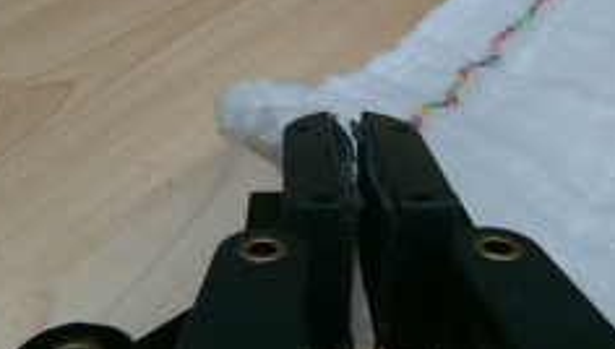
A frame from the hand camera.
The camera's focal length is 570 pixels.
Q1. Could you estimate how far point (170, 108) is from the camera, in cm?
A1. Around 19 cm.

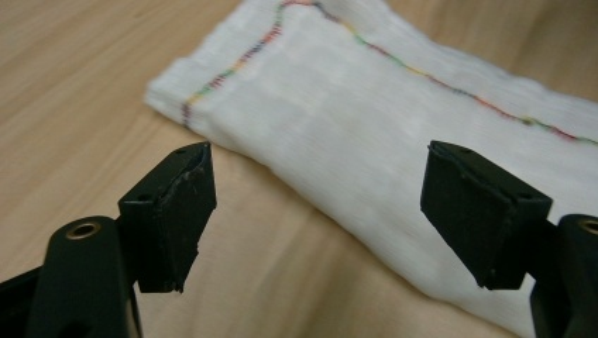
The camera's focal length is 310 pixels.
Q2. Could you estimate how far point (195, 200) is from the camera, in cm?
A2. Around 9 cm.

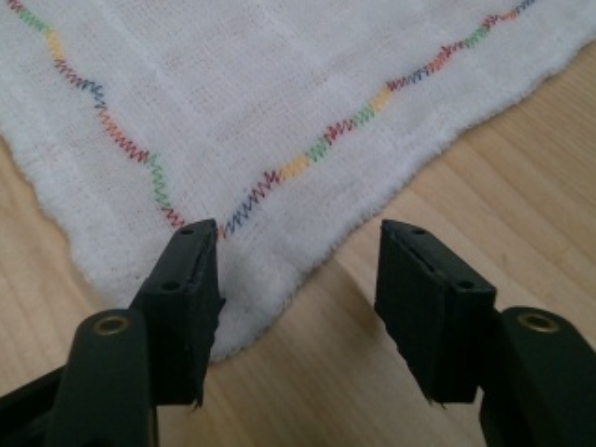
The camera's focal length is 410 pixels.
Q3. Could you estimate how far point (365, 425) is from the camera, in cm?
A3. Around 10 cm.

